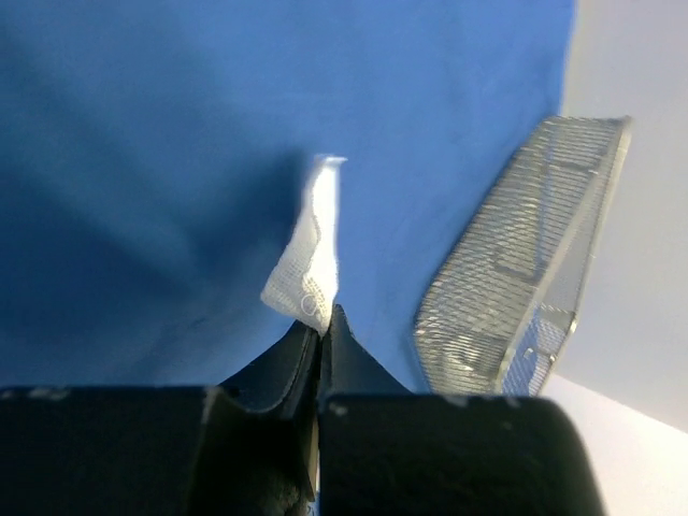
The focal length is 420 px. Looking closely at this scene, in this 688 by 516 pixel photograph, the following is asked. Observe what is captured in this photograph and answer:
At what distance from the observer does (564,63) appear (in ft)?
1.188

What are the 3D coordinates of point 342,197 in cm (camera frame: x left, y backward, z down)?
(0.0, -18.3, -2.8)

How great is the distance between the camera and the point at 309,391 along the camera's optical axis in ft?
0.244

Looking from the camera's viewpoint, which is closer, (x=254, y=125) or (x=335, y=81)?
(x=254, y=125)

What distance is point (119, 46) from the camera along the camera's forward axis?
0.097 meters

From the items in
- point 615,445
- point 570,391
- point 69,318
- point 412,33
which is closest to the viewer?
point 69,318

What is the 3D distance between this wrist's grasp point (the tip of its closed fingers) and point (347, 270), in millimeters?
59

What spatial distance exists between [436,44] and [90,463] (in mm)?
216

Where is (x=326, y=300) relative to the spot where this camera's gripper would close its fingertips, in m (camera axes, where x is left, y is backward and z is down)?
(0.000, 0.023, -0.006)

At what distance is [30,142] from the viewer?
0.090 m

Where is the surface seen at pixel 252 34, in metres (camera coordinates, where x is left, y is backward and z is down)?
(0.026, -0.123, -0.067)

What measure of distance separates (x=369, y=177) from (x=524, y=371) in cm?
47.1

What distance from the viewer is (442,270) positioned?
0.968 ft

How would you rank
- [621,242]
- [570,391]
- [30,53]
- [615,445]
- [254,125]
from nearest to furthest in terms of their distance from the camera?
[30,53], [254,125], [621,242], [615,445], [570,391]

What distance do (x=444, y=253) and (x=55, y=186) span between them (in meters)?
0.243

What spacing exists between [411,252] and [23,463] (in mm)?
233

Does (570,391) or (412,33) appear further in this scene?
(570,391)

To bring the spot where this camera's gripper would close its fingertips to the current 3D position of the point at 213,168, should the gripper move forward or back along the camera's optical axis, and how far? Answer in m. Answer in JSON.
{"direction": "back", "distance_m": 0.021}

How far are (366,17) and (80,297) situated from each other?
13.5 cm

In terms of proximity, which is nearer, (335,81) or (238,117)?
(238,117)

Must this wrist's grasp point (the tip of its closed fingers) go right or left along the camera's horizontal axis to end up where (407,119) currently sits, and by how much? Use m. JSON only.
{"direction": "right", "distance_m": 0.037}

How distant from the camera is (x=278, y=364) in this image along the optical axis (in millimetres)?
90

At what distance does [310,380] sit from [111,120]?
78mm

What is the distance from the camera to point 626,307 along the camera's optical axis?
24.04 inches

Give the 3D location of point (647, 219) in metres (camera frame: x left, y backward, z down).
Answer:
(-0.344, -0.470, -0.048)

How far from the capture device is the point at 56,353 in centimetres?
10.9

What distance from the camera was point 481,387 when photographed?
0.906 ft
